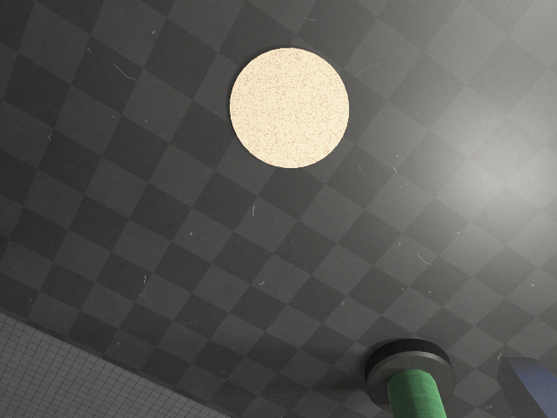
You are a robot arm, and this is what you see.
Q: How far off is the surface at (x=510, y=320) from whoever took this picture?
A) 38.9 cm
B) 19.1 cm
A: A
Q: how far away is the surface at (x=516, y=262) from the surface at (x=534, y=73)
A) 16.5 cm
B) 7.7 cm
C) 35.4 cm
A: A
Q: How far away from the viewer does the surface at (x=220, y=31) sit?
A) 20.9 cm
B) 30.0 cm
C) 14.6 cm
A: B
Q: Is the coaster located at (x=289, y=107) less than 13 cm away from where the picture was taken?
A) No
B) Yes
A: A
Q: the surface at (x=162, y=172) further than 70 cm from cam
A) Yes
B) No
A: B
